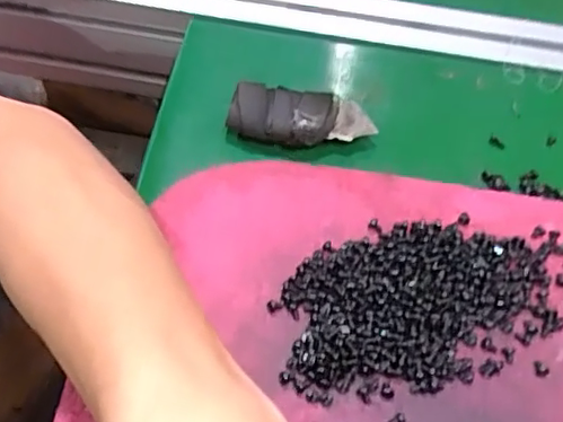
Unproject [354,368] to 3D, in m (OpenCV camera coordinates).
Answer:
(0.028, 0.062, 0.266)

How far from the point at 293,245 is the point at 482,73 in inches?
6.40

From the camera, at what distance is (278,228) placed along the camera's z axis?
0.30 metres

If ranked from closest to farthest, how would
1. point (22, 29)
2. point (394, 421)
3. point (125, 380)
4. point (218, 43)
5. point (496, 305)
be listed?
point (125, 380), point (394, 421), point (496, 305), point (218, 43), point (22, 29)

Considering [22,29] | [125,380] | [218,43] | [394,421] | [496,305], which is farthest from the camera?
[22,29]

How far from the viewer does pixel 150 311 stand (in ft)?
0.67

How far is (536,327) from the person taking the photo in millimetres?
290

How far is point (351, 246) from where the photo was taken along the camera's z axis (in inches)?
11.55

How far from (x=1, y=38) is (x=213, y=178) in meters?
0.22

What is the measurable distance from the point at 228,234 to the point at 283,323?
0.05m

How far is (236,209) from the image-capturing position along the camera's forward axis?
0.30 metres

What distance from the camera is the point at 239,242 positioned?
0.29 meters

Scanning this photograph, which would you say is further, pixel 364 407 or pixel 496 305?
pixel 496 305

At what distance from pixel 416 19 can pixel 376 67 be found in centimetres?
5.1

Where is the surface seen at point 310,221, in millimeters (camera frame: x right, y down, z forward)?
(13, 5, 301)

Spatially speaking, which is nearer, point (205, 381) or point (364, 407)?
point (205, 381)

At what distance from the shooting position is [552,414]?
10.77 inches

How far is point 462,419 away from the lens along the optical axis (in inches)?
10.48

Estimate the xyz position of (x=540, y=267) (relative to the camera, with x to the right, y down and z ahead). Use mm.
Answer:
(112, 25, 305)

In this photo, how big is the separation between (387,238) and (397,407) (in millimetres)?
74

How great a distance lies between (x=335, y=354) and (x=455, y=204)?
0.10 m

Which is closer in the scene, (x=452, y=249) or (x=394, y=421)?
(x=394, y=421)

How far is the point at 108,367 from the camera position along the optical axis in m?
0.19
